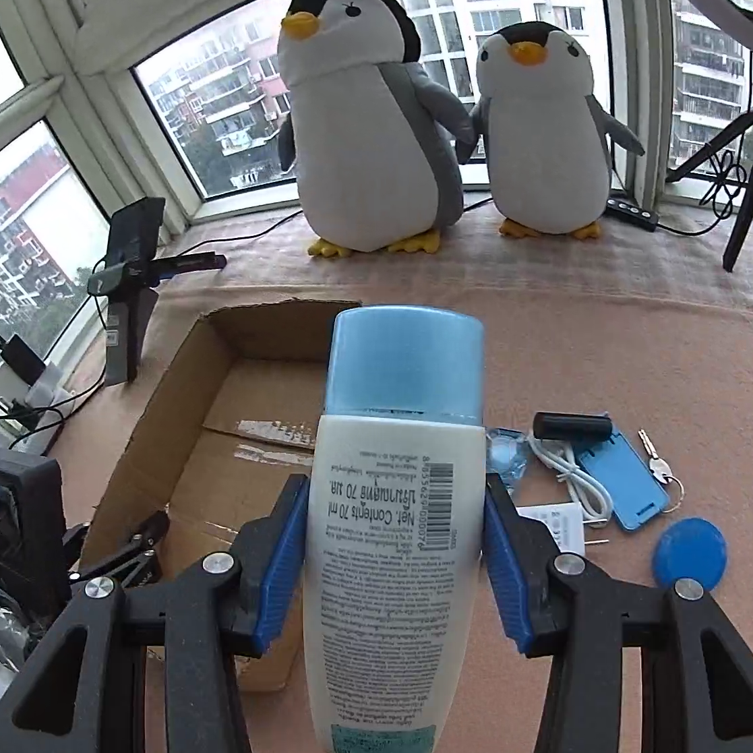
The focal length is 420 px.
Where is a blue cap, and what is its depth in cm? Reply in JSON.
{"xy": [399, 363], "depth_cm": 10.0}
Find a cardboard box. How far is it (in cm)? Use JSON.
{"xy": [227, 424], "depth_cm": 33.3}
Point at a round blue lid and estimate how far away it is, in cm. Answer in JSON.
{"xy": [691, 549], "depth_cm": 17.9}
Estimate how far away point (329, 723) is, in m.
0.089
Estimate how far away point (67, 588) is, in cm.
14.9
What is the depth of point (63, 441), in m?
0.397
